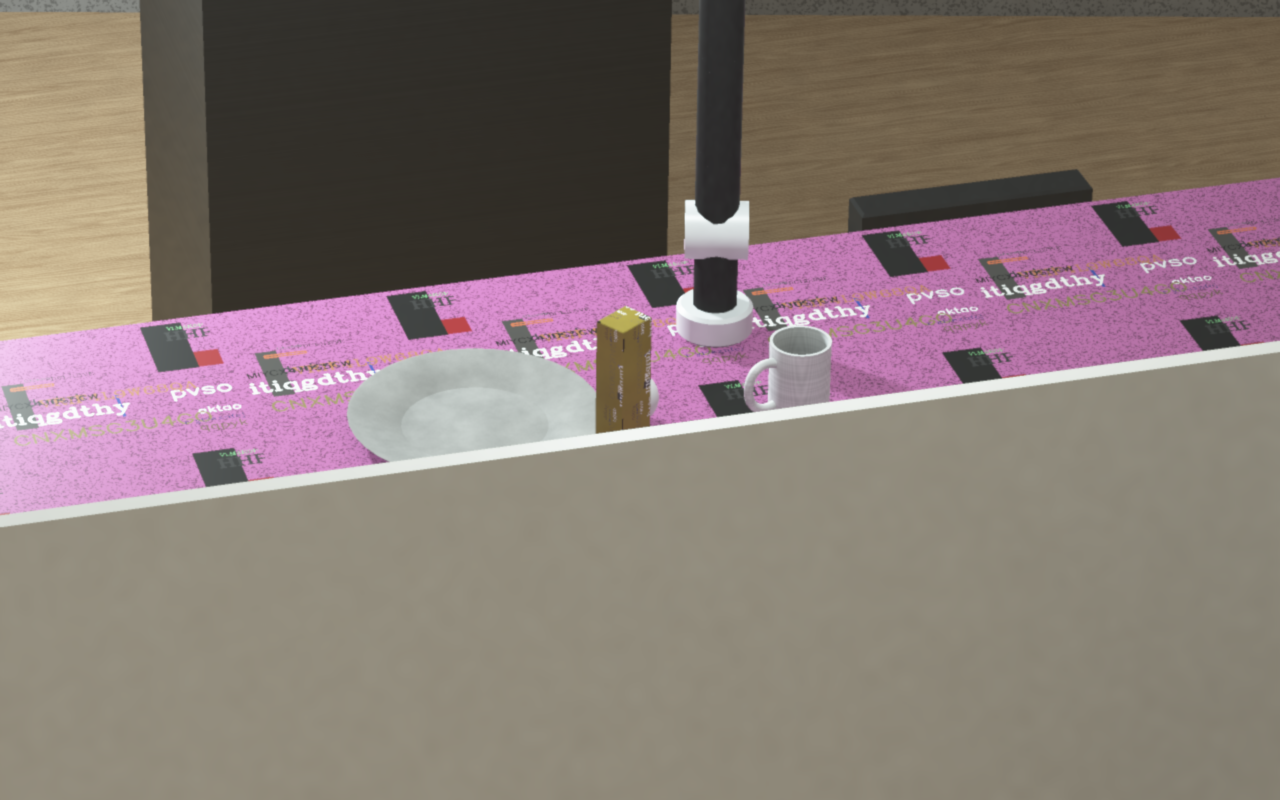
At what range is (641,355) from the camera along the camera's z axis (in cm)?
517.5

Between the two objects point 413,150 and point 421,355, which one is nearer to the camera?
point 421,355

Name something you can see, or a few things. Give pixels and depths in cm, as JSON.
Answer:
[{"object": "box", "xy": [623, 371], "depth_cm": 516.0}, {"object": "mug", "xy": [794, 369], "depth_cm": 529.4}]

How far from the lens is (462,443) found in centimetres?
529.2

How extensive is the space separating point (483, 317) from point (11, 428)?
54.8 cm

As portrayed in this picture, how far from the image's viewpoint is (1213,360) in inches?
190.38

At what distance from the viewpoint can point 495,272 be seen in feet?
22.22

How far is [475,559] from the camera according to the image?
470.8 cm

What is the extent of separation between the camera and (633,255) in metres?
6.82

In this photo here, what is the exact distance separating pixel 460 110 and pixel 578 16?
0.20 meters

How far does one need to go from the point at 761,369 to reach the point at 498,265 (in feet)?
4.97

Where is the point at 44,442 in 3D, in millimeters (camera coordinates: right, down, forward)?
(-621, 44, 5290)

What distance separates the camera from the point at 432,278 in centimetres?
674.9

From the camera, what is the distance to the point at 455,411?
210.57 inches

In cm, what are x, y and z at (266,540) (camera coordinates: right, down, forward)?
(-34.1, 12.8, 463.3)

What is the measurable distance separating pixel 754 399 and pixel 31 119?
2.82m

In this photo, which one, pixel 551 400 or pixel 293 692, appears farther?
pixel 551 400
